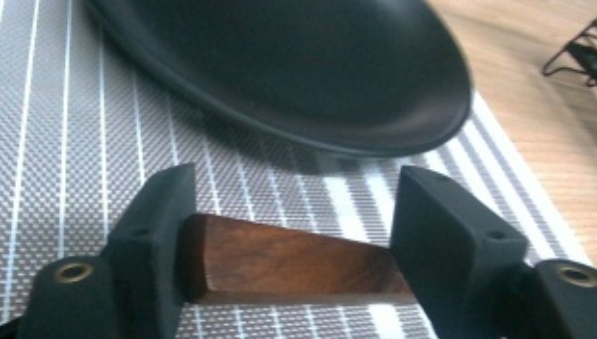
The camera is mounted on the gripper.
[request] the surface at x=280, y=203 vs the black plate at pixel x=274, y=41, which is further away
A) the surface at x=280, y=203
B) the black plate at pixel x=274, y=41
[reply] B
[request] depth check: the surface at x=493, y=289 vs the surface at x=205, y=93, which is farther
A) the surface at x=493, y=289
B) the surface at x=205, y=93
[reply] B
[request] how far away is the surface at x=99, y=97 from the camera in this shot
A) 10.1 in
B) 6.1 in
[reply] B
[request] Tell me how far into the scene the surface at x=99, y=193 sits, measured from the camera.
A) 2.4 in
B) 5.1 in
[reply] B
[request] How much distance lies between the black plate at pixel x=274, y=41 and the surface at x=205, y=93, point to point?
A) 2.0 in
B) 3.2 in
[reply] B
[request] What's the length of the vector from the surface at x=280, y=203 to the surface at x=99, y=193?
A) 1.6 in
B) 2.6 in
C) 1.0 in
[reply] B
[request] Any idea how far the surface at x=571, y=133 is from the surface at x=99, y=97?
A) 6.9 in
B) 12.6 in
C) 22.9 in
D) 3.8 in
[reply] B
